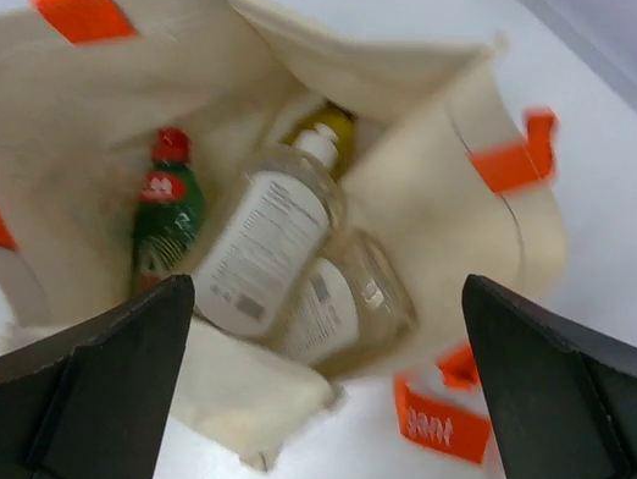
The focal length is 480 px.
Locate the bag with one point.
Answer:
(461, 188)

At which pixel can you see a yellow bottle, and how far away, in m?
(333, 125), 0.372 m

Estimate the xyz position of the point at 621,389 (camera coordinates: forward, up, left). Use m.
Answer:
(0.069, -0.022, -0.045)

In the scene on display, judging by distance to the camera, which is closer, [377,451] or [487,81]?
[487,81]

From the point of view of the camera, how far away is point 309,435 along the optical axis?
16.00 inches

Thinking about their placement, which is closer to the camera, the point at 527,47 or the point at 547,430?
the point at 547,430

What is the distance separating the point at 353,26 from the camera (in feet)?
1.52

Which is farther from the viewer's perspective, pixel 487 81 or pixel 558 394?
pixel 487 81

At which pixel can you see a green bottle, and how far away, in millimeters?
(166, 216), 361 millimeters

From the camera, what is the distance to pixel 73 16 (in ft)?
0.82

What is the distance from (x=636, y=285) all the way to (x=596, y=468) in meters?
0.38

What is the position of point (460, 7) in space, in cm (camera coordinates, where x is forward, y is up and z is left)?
(45.2, 22.5, -13.8)

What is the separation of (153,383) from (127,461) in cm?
1.9

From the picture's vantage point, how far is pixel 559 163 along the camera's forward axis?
1.360ft

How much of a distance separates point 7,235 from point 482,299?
0.766 ft

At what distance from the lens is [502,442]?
11.9 cm

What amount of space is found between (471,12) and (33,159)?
397mm

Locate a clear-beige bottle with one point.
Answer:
[264, 246]

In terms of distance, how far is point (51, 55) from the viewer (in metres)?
0.27

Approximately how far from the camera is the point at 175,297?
134 mm

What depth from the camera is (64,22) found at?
25.2 cm
